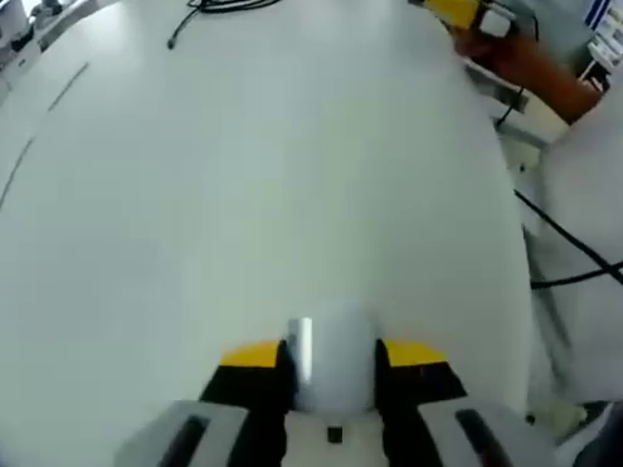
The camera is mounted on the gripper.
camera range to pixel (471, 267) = 0.146 metres
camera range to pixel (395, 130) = 0.184 metres
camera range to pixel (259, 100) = 0.194 metres
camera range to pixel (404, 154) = 0.176 metres
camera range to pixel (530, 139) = 0.312 metres
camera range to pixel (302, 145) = 0.176 metres
